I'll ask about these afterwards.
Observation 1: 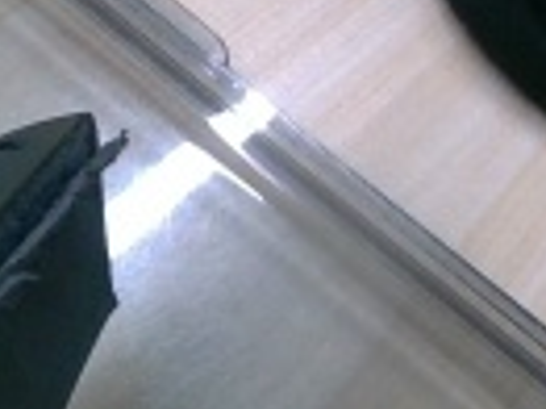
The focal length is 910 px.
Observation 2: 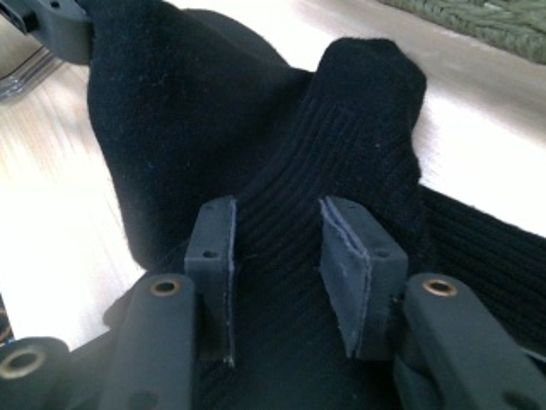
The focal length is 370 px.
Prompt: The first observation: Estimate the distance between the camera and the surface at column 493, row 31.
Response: 16.7 cm

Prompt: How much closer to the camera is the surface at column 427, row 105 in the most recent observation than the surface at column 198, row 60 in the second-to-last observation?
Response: 2.3 cm

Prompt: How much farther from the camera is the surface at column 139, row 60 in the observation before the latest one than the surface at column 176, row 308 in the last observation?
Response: 9.2 cm

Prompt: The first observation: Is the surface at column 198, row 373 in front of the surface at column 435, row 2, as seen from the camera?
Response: yes

